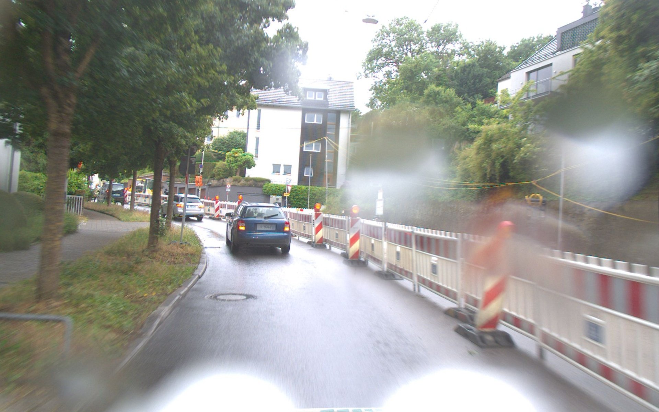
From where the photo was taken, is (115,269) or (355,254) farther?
(355,254)

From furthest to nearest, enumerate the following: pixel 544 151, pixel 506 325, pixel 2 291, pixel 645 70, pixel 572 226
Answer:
pixel 544 151, pixel 572 226, pixel 645 70, pixel 2 291, pixel 506 325

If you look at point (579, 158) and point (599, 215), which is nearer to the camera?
point (599, 215)

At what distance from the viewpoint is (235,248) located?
15598mm

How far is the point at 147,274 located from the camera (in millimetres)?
9455

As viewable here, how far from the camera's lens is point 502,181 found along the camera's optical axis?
23.7 m

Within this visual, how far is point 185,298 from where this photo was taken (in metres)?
8.23

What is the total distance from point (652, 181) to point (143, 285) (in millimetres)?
14376

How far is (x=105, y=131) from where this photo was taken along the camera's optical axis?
9.49 meters

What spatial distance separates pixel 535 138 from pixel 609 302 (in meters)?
18.1

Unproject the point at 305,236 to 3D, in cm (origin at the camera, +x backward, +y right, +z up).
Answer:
(-1906, -101, -110)

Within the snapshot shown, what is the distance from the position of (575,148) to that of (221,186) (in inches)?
1599

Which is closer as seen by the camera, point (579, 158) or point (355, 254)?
point (355, 254)

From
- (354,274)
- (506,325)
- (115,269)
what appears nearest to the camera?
(506,325)

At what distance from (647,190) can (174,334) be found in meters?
14.7

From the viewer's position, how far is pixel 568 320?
517 cm

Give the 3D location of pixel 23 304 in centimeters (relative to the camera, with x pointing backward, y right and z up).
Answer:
(-619, -348, -108)

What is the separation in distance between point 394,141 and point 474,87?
18382 millimetres

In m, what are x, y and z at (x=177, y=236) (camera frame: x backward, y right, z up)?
(-16.59, -4.72, -0.95)

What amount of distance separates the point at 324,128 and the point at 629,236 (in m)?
42.6

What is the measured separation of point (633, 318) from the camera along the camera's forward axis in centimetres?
414

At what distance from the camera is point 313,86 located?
57689 millimetres

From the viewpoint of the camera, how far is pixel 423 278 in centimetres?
972
